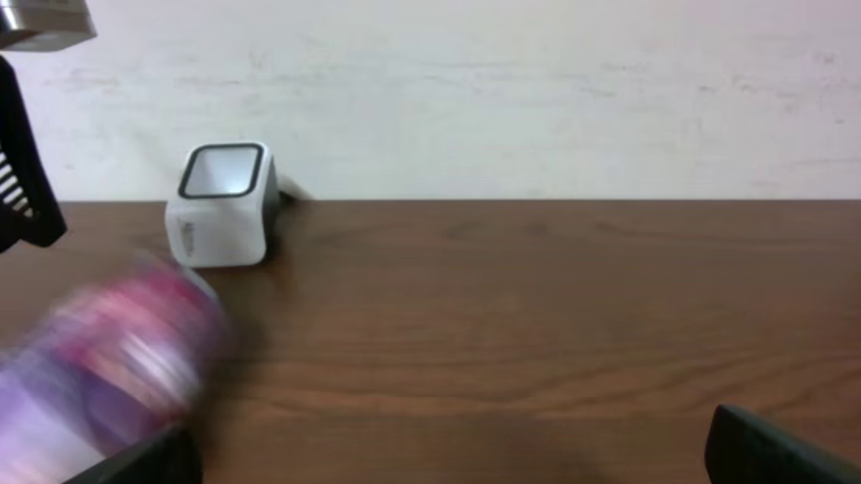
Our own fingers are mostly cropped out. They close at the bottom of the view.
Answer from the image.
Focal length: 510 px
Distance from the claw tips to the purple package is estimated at 9.6 inches.
